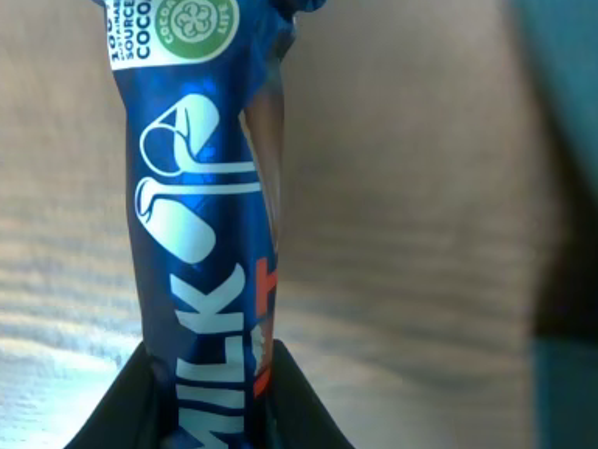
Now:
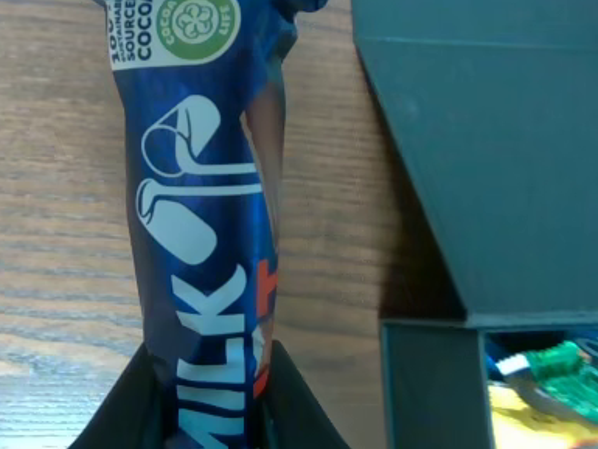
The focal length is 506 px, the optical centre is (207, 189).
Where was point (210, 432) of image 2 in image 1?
moved
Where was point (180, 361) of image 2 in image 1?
on the gripper
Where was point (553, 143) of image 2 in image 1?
out of view
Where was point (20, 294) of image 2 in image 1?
[104, 281]
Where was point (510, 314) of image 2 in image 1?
out of view
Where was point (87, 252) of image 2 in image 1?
hidden
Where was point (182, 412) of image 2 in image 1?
moved
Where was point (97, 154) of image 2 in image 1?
hidden
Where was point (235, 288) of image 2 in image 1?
moved
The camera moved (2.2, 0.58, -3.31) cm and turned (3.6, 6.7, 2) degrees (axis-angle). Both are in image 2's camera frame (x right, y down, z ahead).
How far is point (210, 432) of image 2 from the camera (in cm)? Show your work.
Same point in image 1: it moved, so can't triangulate
Depth ~ 7.3 cm
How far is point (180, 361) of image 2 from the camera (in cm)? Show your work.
Same point in image 1: it moves with the camera, so can't triangulate
Depth ~ 7.1 cm
